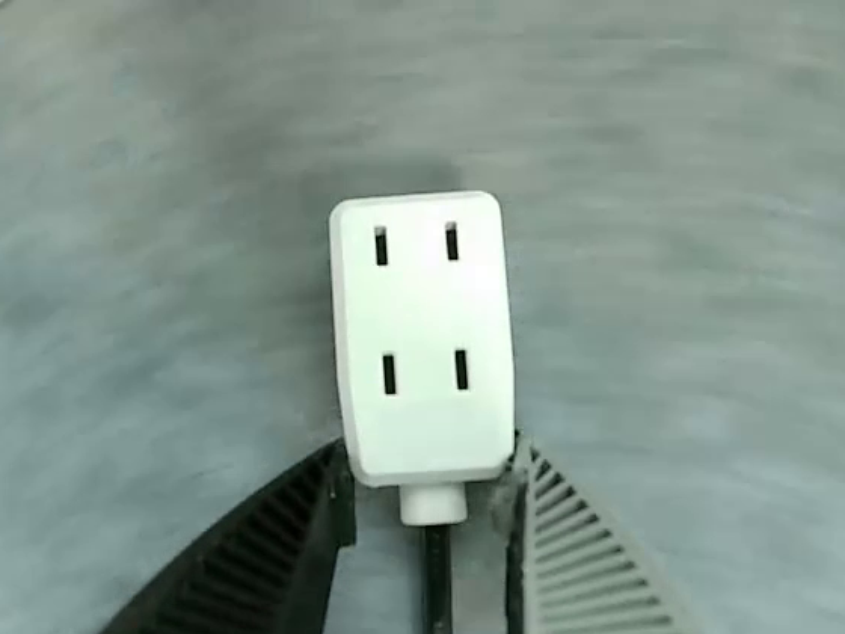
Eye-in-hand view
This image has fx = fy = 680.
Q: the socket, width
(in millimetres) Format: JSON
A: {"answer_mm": 31}
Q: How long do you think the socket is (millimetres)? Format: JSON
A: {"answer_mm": 51}
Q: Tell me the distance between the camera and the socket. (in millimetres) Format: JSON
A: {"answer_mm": 121}
